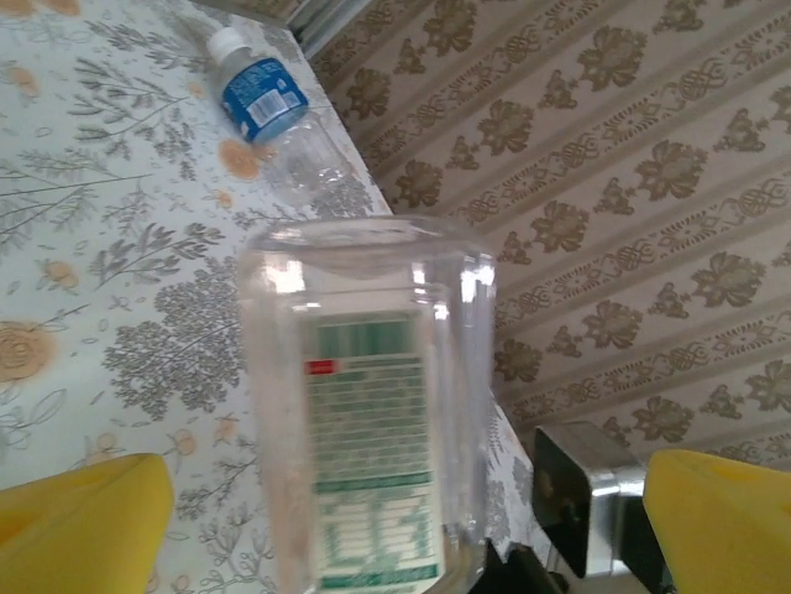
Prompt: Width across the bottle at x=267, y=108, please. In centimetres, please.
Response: 6.4

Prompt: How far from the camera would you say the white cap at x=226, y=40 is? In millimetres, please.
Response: 407

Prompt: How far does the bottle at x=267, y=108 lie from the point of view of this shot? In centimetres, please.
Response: 40.1

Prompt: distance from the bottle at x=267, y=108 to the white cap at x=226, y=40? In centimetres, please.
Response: 7.2

